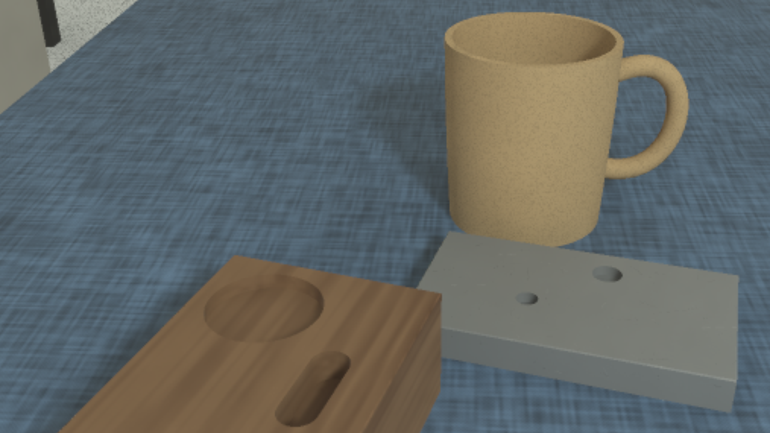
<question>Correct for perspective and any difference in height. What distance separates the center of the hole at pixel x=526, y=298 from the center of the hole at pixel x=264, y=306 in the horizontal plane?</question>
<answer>About 4 inches</answer>
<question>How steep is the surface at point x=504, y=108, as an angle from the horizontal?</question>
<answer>About 88 deg</answer>
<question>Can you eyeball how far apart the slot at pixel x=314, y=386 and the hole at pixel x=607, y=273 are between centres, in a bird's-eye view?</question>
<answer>About 6 inches</answer>
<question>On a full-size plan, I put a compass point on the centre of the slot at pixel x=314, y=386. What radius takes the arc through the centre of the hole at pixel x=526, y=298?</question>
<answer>About 4 inches</answer>
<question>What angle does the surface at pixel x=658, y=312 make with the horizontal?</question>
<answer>About 0 deg</answer>
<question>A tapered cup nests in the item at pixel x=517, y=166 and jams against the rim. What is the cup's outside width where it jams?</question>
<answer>About 3 inches</answer>
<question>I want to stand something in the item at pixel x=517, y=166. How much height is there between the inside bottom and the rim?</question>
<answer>About 3 inches</answer>
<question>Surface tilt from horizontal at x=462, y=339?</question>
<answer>About 89 deg</answer>
